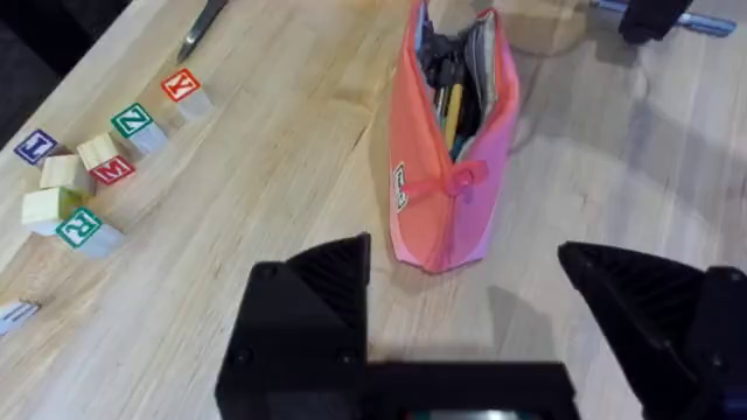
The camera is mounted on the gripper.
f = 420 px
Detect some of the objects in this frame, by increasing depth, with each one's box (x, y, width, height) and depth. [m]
- pink pencil case: [390, 0, 129, 273], 0.286 m
- wooden letter block: [56, 206, 68, 52], 0.348 m
- wooden letter block: [22, 187, 60, 49], 0.356 m
- wooden letter block: [40, 155, 55, 45], 0.370 m
- wooden letter block: [77, 133, 58, 53], 0.374 m
- yellow pencil: [445, 84, 18, 66], 0.378 m
- wooden letter block: [14, 130, 53, 36], 0.380 m
- wooden letter block: [112, 103, 55, 51], 0.386 m
- wooden letter block: [161, 69, 51, 51], 0.399 m
- dark metal tool: [177, 0, 51, 63], 0.465 m

